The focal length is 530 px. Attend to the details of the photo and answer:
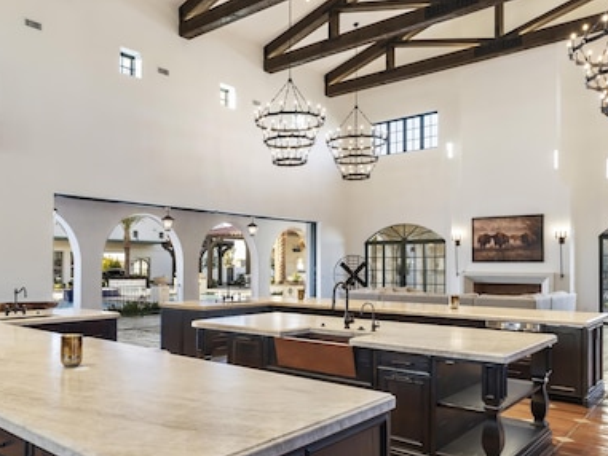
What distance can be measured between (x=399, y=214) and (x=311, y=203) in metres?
2.55

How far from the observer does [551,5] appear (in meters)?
13.3

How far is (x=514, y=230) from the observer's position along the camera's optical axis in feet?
43.5

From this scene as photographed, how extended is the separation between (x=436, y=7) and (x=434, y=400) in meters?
8.81

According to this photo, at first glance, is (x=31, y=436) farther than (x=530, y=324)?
No

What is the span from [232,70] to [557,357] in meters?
9.47

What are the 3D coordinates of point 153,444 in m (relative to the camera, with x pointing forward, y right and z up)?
(1.41, -0.42, -0.60)

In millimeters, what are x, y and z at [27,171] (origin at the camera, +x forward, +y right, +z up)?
(8417, -4562, 937)

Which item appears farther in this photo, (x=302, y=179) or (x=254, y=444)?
(x=302, y=179)

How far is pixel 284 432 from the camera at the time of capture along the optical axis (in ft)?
5.13

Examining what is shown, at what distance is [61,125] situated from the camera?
8.94m

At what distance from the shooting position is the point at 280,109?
27.7 ft

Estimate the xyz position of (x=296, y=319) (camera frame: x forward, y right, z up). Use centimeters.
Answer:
(505, -9, -88)

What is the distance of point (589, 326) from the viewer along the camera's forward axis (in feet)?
17.5

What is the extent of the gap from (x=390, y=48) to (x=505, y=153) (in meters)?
3.83

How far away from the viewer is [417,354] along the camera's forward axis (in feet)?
11.8

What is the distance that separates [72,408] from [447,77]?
48.1ft

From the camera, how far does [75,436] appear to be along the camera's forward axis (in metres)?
1.43

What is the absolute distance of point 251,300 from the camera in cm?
798

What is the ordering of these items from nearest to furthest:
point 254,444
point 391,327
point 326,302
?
point 254,444
point 391,327
point 326,302

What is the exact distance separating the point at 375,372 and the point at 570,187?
11.2 metres

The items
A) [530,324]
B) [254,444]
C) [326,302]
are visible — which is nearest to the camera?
[254,444]

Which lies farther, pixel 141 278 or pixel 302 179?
pixel 141 278
